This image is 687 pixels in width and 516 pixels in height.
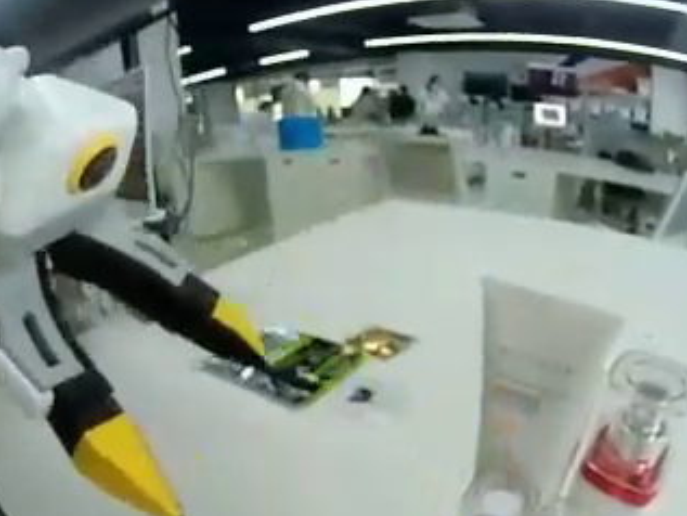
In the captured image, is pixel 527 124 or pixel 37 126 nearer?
pixel 37 126

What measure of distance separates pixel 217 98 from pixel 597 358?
547.9 centimetres

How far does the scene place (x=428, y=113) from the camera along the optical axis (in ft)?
16.196

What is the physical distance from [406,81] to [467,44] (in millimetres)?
832

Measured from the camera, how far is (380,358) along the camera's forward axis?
0.490 m

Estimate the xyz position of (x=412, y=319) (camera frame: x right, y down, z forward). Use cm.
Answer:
(8.8, 7.7, 57.7)

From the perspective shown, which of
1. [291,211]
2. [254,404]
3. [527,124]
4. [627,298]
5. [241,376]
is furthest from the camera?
[527,124]

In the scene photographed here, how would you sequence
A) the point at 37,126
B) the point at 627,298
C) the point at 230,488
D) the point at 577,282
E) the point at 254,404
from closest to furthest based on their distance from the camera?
the point at 37,126
the point at 230,488
the point at 254,404
the point at 627,298
the point at 577,282

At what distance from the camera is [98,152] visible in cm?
15.8

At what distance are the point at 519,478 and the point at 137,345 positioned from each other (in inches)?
20.42

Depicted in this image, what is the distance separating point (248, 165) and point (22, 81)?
11.734 feet

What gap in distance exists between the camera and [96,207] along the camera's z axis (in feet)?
0.641

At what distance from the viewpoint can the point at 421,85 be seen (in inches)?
194.03

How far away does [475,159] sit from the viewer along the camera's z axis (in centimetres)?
244.3

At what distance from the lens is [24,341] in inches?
5.68

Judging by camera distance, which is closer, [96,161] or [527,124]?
[96,161]

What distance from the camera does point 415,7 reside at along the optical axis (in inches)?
179.94

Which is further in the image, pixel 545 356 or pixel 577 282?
pixel 577 282

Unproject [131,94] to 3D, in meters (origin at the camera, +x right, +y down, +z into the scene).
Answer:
(-0.336, -0.284, 0.664)

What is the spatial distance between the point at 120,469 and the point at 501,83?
5.196 m

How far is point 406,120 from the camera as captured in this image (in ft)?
16.139

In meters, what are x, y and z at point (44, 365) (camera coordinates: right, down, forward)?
(-0.114, 0.035, 0.144)

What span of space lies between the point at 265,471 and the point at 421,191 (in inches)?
77.76
